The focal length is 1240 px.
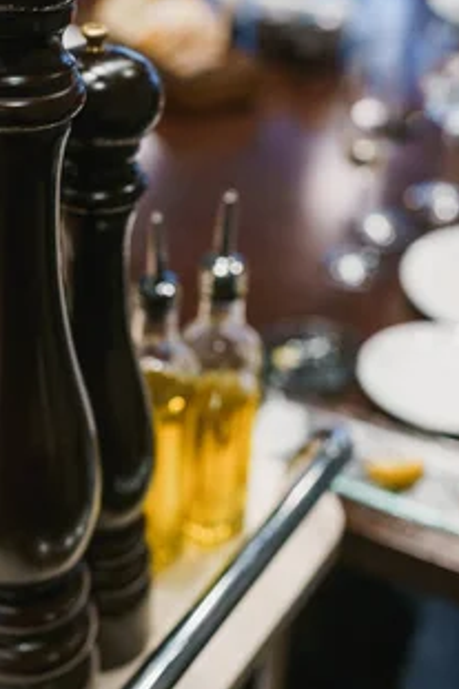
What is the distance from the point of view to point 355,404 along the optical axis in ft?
3.68

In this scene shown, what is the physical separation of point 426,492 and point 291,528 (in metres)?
0.34

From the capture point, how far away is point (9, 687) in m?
0.60

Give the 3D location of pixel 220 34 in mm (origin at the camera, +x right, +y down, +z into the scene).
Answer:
(-12, -436, 1712)

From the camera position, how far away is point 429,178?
62.1 inches

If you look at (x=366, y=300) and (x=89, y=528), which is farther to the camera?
(x=366, y=300)

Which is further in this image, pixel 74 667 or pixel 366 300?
pixel 366 300

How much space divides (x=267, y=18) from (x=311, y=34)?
0.08m

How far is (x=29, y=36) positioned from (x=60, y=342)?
14cm

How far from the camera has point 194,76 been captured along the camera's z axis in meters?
1.65

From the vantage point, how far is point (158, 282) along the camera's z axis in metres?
0.70

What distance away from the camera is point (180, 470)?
2.40 feet

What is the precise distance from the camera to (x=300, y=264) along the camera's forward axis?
1342mm

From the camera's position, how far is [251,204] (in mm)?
1463

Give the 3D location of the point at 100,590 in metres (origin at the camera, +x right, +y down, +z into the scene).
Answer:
(-0.07, 0.13, 0.66)

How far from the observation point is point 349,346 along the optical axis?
1.18 m

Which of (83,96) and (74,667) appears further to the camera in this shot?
(74,667)

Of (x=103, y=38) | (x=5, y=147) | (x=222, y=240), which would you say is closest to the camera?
(x=5, y=147)

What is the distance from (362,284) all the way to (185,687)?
70 cm

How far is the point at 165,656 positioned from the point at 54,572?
0.06 m

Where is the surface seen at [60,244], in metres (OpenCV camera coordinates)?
(-0.08, -0.05, 0.59)

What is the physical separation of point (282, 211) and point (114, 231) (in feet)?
2.86

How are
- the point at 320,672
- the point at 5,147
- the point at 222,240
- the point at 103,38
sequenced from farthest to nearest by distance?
1. the point at 320,672
2. the point at 222,240
3. the point at 103,38
4. the point at 5,147
